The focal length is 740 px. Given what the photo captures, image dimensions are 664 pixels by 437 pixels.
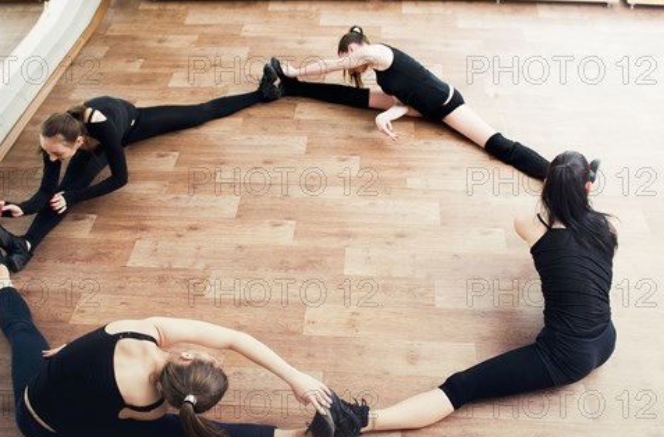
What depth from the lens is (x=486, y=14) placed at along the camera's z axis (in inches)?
161

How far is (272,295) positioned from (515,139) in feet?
4.43

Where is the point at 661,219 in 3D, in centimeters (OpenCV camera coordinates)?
(130, 0, 293)

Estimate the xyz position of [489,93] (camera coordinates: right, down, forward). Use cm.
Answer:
(75, -59, 355)

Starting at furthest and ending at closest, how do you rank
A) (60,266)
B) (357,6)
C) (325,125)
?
(357,6)
(325,125)
(60,266)

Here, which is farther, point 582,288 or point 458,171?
point 458,171

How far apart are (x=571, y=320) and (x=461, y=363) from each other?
39 cm

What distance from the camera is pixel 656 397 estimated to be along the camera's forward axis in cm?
237

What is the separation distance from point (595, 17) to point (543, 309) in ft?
7.03

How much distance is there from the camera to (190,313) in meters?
2.63

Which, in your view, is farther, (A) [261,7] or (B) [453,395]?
(A) [261,7]

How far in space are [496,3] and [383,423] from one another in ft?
9.01

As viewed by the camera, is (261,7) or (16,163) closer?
(16,163)

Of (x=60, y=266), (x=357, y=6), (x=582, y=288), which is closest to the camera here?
(x=582, y=288)

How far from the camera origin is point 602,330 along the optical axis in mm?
2332

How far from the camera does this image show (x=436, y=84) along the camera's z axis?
3.24 metres

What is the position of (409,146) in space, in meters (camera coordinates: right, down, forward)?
(0.34, -0.32, 3.29)

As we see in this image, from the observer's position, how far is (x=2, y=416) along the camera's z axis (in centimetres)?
237

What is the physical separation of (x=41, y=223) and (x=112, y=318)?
21.0 inches

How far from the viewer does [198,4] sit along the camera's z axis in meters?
4.23

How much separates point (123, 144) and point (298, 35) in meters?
1.22

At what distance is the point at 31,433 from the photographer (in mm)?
2161

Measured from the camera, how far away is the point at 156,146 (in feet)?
10.9
